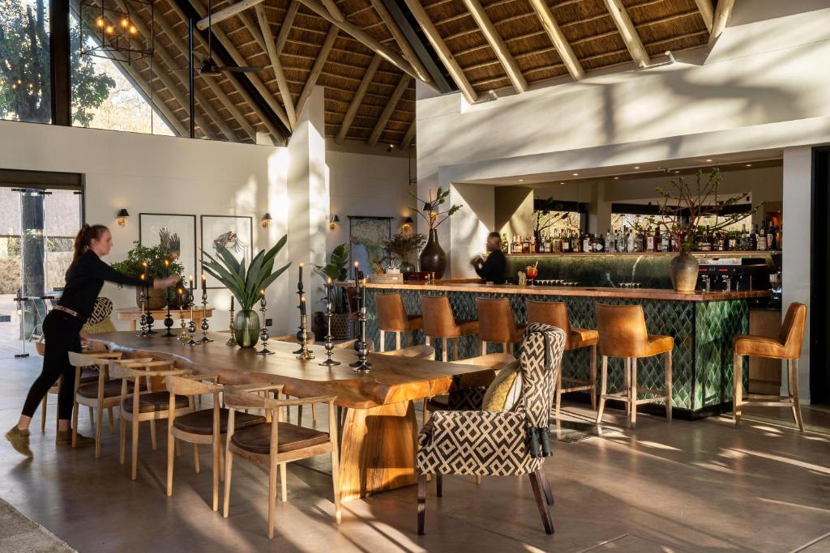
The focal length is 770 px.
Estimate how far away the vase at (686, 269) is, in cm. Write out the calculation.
Opposite edges: (684, 251), (684, 292)
Real size ≈ 35.5 cm
Size in the image = 292 - 251 = 41 px
Distance from the camera = focal length * real size / size in the image = 770 * 35.5 / 41 = 666.7 cm
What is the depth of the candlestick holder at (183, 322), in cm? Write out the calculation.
Opposite edges: (183, 306), (183, 342)
Real size ≈ 30.6 cm
Size in the image = 342 - 306 = 36 px
Distance from the camera = focal length * real size / size in the image = 770 * 30.6 / 36 = 654.5 cm
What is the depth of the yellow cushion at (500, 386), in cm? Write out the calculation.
Opposite edges: (517, 360), (484, 411)
Real size ≈ 32.3 cm
Size in the image = sqrt((517 - 484)^2 + (411 - 360)^2) = 61 px
Distance from the camera = focal length * real size / size in the image = 770 * 32.3 / 61 = 407.7 cm
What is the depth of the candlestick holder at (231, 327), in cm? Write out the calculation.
Opposite edges: (234, 310), (230, 345)
Real size ≈ 28.1 cm
Size in the image = sqrt((234 - 230)^2 + (345 - 310)^2) = 35 px
Distance from the camera = focal length * real size / size in the image = 770 * 28.1 / 35 = 618.2 cm
